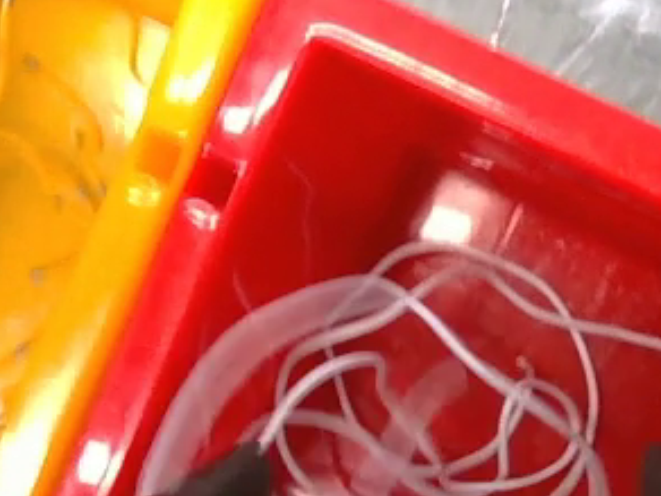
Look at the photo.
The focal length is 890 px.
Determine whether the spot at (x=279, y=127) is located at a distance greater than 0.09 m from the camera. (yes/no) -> yes
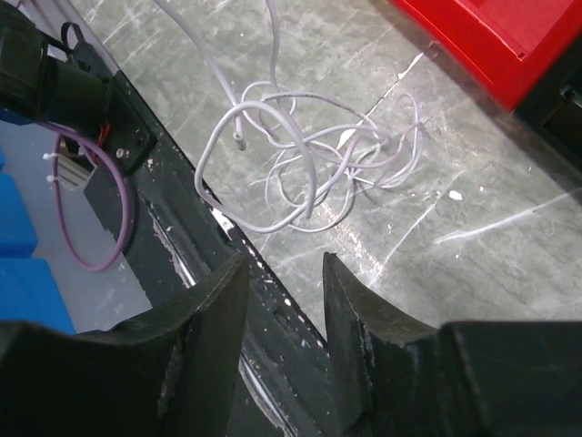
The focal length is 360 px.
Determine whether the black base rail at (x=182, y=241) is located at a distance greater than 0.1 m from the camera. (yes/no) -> yes
